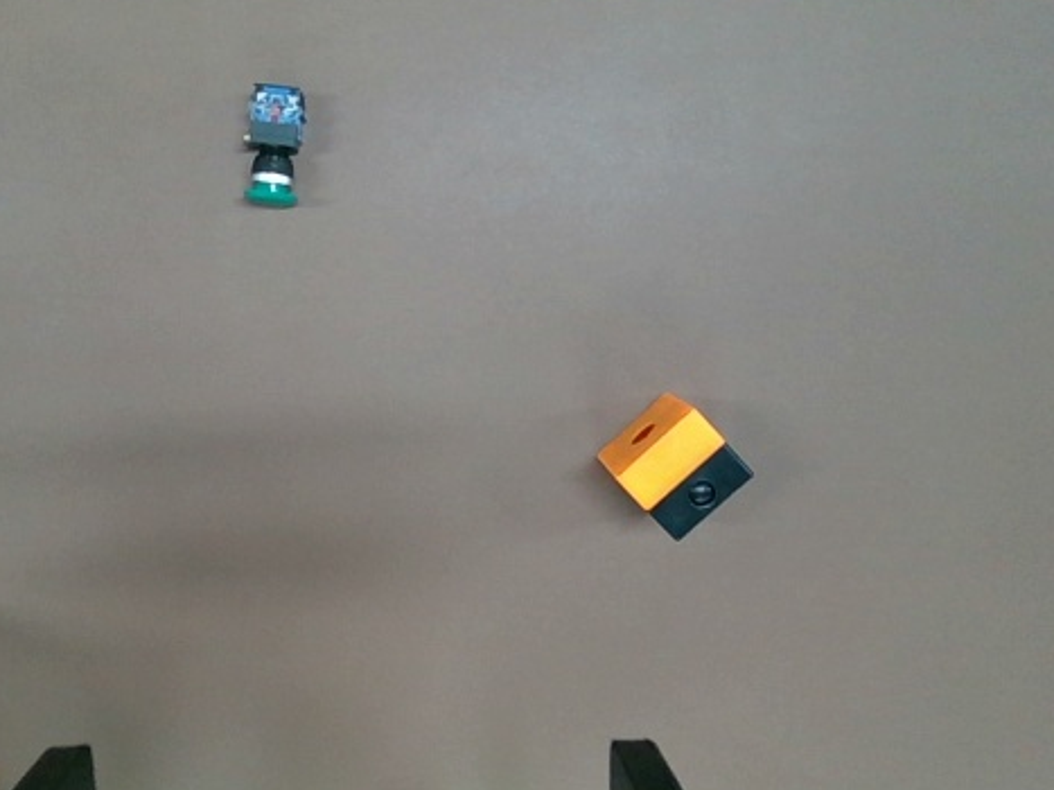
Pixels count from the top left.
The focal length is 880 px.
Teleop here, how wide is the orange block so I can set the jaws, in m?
Approx. 0.070 m
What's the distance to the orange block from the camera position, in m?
Approx. 0.594 m
